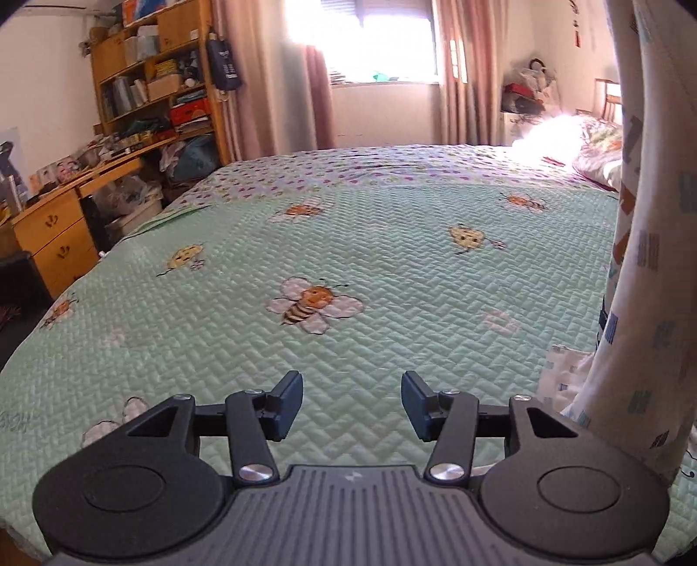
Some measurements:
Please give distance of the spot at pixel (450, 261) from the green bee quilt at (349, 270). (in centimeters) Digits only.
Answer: 16.8
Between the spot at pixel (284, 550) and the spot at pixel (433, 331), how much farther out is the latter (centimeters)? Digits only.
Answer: 34.8
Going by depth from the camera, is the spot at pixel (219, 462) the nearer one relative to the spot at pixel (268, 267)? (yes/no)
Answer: yes
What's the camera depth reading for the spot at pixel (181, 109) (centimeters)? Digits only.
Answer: 167.6
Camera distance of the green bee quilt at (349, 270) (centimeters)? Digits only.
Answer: 52.5
